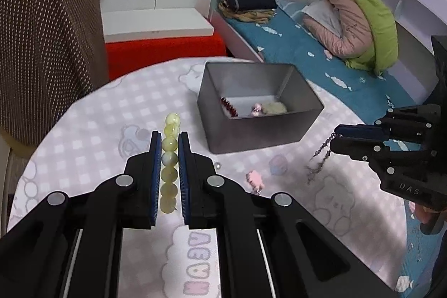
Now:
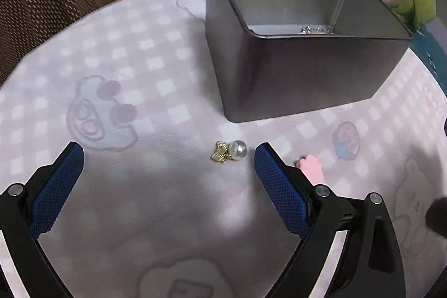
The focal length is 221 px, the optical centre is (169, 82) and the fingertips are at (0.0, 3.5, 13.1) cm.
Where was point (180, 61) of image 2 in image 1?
[183, 119]
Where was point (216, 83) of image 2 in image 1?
[204, 133]
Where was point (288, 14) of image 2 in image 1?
[250, 90]
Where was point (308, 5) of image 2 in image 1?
[265, 83]
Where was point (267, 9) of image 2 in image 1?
[237, 89]
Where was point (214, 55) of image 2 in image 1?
[203, 118]
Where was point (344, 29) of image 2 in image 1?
[286, 98]
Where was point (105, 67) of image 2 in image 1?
[138, 120]
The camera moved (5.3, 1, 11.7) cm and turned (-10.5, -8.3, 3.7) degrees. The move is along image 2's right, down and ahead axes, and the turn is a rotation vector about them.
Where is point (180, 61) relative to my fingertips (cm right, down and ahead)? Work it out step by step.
In image 1: (183, 119)
Lens distortion: small
Without the rotation = (183, 119) rotated by (10.5, 8.3, -3.7) degrees = (216, 76)
Disparity in x = 216 - 180 = 36 px
Pixels from centre = 216 - 169 = 47 px
Depth = (focal length * move right - pixels from centre * move ahead) / disparity = (221 * 5.3 - 47 * 11.7) / 36 = (1171.3 - 549.9) / 36 = 621.4 / 36 = 17.3 cm
Right of the camera = (x - centre x) * depth / focal length = (180 - 169) * 17.3 / 221 = 0.9 cm
Down from the camera = (y - centre y) * depth / focal length = (61 - 82) * 17.3 / 221 = -1.6 cm
Offset = (right, down, depth) - fingertips = (0.9, -1.6, 17.3) - (0.0, 3.5, 13.1) = (0.9, -5.1, 4.2) cm
Between the fingers? no
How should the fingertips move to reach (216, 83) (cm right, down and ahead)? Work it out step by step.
In image 1: (204, 133)
Lens distortion: small
Without the rotation = (204, 133) rotated by (10.5, 8.3, -3.7) degrees = (239, 89)
Disparity in x = 239 - 216 = 23 px
Pixels from centre = 239 - 169 = 70 px
Depth = (focal length * move right - pixels from centre * move ahead) / disparity = (221 * 5.3 - 70 * 11.7) / 23 = (1171.3 - 819) / 23 = 352.3 / 23 = 15.3 cm
Right of the camera = (x - centre x) * depth / focal length = (216 - 169) * 15.3 / 221 = 3.3 cm
Down from the camera = (y - centre y) * depth / focal length = (83 - 82) * 15.3 / 221 = 0.1 cm
Offset = (right, down, depth) - fingertips = (3.3, 0.1, 15.3) - (0.0, 3.5, 13.1) = (3.3, -3.4, 2.2) cm
Between the fingers? no
